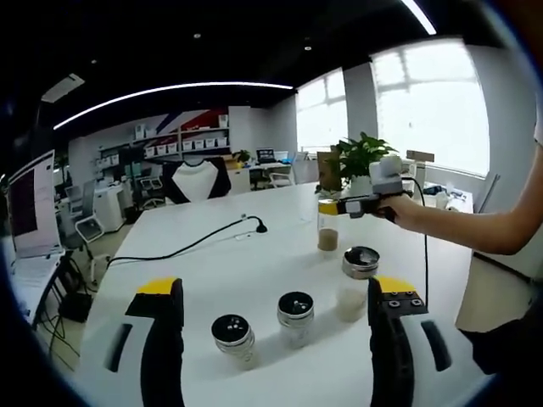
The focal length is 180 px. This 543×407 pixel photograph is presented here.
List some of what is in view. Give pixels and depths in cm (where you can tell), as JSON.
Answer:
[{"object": "white table", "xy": [212, 281], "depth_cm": 34.8}, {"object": "black cable", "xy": [187, 248]}]

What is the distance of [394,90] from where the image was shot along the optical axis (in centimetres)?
175.2

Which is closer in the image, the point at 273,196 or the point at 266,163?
the point at 273,196

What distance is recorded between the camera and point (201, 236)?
0.561m

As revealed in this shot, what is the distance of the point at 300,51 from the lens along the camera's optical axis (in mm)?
2340

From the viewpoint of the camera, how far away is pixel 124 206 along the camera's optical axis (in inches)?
102.88

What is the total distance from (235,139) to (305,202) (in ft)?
15.013

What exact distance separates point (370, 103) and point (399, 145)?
0.793 m

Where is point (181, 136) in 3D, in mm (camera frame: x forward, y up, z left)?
(4240, 1836, 2653)

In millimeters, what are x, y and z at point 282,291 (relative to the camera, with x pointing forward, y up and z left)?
(321, -177, -12)

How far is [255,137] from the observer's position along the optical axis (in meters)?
5.143

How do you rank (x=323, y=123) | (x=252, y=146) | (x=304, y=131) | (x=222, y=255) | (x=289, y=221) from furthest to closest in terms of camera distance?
(x=252, y=146)
(x=304, y=131)
(x=323, y=123)
(x=289, y=221)
(x=222, y=255)

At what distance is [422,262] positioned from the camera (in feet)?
1.075

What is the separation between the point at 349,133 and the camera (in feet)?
8.926

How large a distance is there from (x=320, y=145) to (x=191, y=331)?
3.814 m

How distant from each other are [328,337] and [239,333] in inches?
5.91

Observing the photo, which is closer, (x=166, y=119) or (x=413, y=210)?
(x=413, y=210)

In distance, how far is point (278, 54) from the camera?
2477 mm
